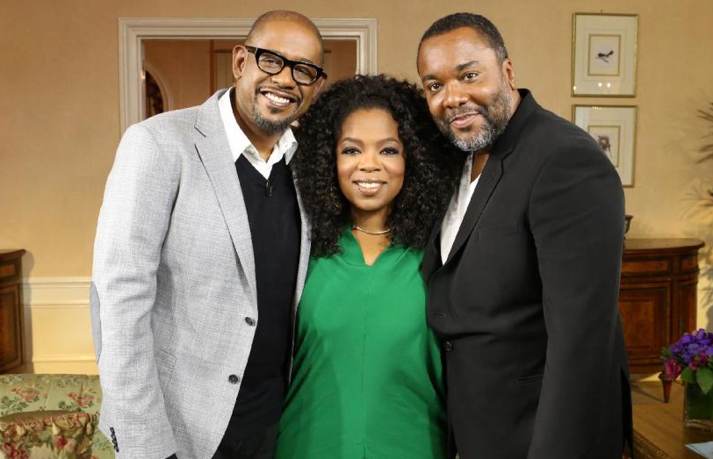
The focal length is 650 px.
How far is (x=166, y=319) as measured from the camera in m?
1.56

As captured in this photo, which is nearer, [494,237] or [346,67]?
[494,237]

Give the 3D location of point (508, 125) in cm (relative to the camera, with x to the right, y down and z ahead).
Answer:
(36, -24, 153)

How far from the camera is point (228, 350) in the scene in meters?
1.56

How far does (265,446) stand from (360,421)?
260mm

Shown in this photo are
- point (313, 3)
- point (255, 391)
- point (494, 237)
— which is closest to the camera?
point (494, 237)

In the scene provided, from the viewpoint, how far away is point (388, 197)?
5.85ft

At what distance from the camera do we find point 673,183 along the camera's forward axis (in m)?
5.11

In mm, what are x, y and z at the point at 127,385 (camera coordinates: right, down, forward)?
(-496, 340, 1428)

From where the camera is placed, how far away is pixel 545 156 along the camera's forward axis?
53.0 inches

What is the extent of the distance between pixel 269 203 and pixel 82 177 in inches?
148

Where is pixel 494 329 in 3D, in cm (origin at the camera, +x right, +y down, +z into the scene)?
(31, 22, 143)

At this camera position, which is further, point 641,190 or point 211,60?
point 211,60

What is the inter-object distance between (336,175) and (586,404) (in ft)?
2.99

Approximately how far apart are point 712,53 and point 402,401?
461 cm

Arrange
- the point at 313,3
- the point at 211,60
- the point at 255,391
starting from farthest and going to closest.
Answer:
the point at 211,60, the point at 313,3, the point at 255,391

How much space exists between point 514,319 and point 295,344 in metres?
0.64

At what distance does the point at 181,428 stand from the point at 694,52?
495 cm

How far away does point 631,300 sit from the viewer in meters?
4.48

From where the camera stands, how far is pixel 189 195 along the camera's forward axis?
151 centimetres

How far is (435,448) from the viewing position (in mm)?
1772

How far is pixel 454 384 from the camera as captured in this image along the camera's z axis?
159 cm

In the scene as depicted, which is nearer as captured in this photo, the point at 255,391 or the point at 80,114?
the point at 255,391
